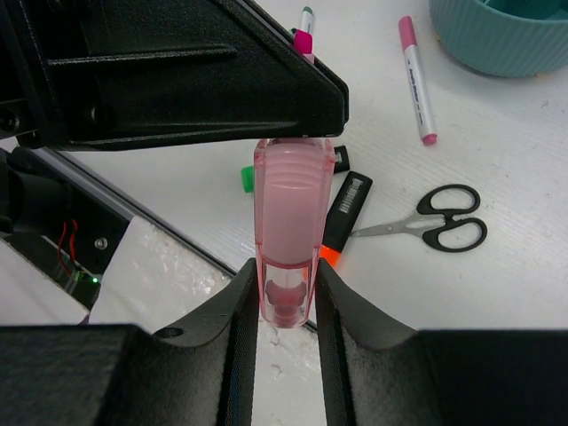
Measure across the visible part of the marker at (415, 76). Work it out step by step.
True size ~ 12.3 cm
Edge pixels: (403, 17), (430, 144)
Size in the image = sqrt((430 - 403)**2 + (144 - 17)**2) = 130 px
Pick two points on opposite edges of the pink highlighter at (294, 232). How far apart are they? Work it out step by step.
True size ~ 2.5 cm
Edge pixels: (255, 232), (322, 232)
Size in the image = 322 - 255 = 67 px
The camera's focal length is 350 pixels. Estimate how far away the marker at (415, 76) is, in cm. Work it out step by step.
Depth = focal length * true size / size in the image = 350 * 12.3 / 130 = 33.1 cm
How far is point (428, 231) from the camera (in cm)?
30.3
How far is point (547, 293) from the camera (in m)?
0.278
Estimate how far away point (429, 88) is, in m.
0.317
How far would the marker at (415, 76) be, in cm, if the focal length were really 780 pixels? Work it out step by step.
Depth = focal length * true size / size in the image = 780 * 12.3 / 130 = 73.8 cm
